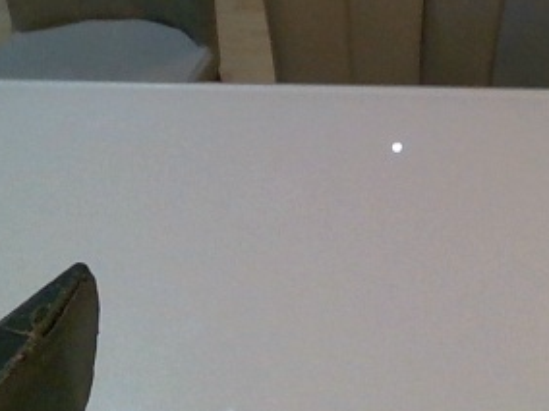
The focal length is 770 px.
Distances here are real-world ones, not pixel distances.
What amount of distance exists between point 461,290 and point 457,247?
0.048 metres

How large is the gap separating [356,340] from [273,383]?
0.067 meters

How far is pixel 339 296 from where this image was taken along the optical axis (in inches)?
23.10

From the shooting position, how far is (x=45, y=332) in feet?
0.292

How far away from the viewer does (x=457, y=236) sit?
2.068 feet

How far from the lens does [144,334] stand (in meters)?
0.570

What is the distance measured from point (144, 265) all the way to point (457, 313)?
0.246m

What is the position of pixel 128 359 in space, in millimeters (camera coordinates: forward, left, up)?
(552, 98, -104)

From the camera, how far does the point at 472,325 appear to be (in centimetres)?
55.4

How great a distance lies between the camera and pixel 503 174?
0.688m

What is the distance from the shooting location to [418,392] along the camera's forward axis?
511 mm

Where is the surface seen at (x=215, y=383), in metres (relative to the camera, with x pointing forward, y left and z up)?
(0.529, 0.038, -0.116)

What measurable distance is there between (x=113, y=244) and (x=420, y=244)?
0.251 m

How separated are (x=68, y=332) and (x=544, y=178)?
64.4cm

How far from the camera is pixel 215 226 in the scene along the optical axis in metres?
0.661

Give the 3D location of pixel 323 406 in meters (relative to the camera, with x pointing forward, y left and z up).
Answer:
(0.508, -0.033, -0.128)

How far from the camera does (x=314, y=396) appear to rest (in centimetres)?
51.4
